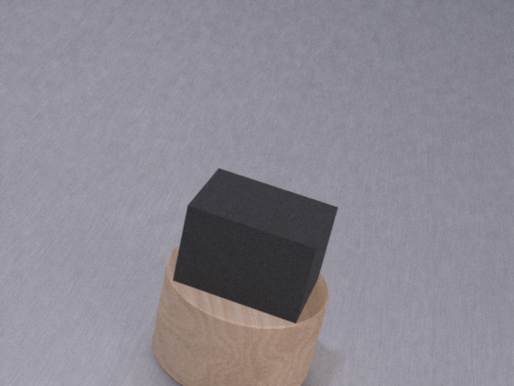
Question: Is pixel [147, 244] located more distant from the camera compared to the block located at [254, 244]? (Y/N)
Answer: Y

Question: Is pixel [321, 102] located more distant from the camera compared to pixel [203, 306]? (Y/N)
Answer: Y

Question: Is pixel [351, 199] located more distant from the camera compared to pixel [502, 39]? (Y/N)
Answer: N

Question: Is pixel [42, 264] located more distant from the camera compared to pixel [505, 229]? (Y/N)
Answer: N

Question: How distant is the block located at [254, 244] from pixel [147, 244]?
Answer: Approximately 93 mm

